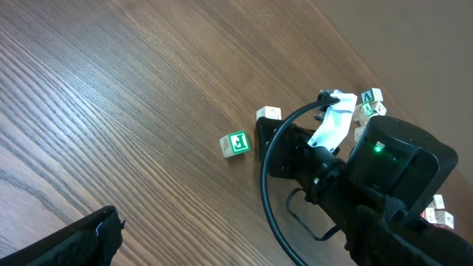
Prompt: What distance along the pointing axis separates the jaws from the plain pale cube at (270, 111)?
Response: 0.28 m

Prompt: Where does the plain pale cube at (270, 111) sit, left or right, with respect to the gripper?
Response: Right

